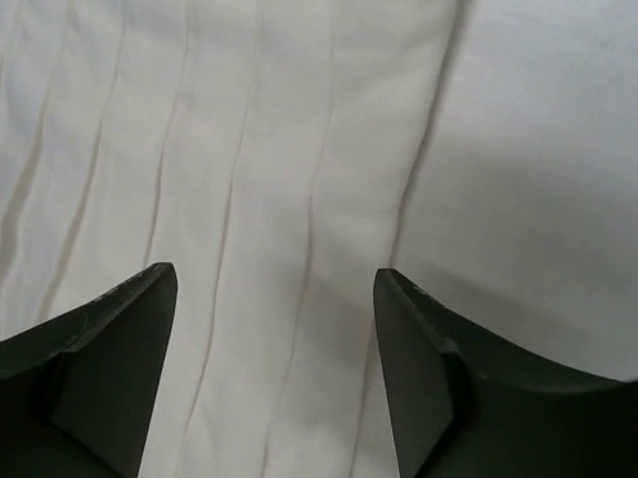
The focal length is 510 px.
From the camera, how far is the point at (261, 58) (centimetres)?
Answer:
20.7
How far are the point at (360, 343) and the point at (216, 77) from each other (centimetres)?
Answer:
13.1
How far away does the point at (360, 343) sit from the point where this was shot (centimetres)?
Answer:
21.7
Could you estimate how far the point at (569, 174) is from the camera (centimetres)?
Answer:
17.0
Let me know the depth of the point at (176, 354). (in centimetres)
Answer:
26.6
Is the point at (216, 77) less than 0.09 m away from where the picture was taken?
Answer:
Nope
